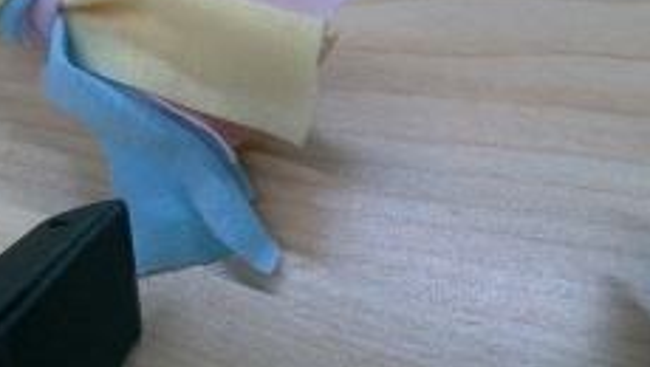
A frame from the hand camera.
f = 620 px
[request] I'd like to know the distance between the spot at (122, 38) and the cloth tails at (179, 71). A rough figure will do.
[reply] 9 millimetres
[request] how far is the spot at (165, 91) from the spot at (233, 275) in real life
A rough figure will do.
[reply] 32 millimetres
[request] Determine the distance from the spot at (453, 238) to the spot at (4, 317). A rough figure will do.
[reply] 69 millimetres
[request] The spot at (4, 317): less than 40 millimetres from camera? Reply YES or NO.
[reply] NO
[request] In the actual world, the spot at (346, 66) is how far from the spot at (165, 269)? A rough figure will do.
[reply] 53 millimetres
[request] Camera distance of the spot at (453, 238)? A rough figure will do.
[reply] 104 millimetres
